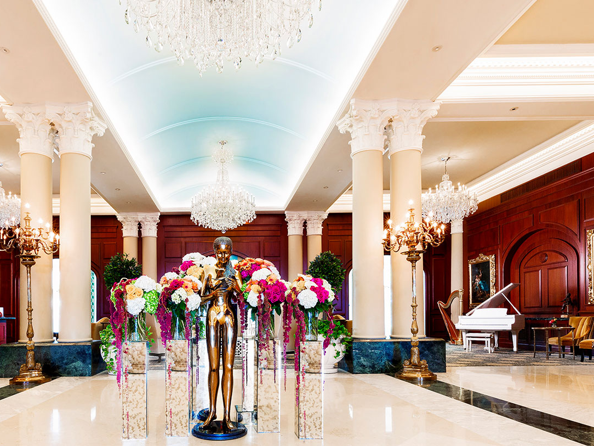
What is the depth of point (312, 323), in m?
4.23
